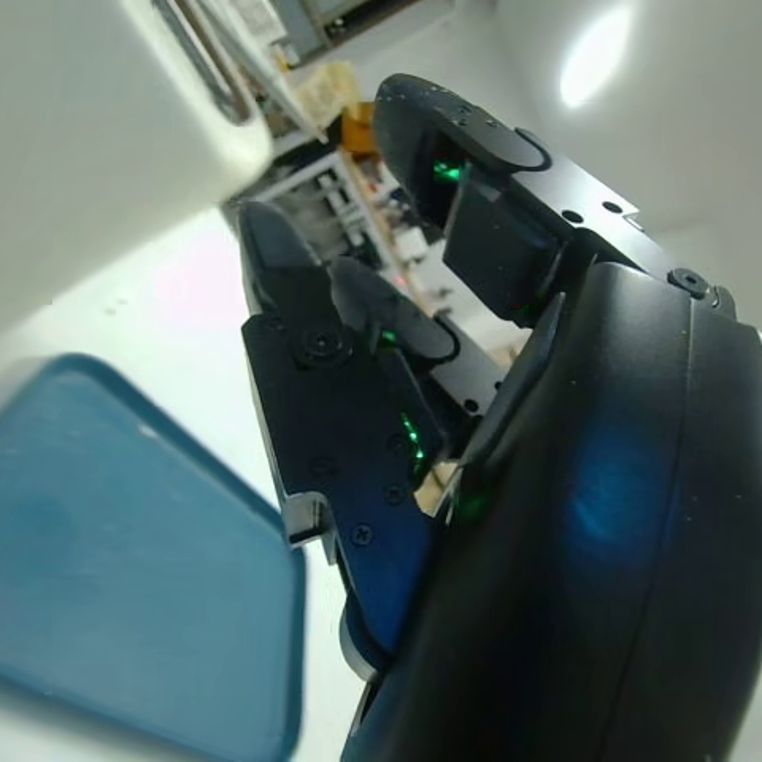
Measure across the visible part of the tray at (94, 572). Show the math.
Physical size ≈ 16.2 cm
Opposite edges: (83, 708), (188, 435)
Size in the image = √((188 − 83)² + (708 − 435)²) = 292 px
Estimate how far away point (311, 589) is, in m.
0.402
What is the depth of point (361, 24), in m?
5.239
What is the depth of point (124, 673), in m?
0.222
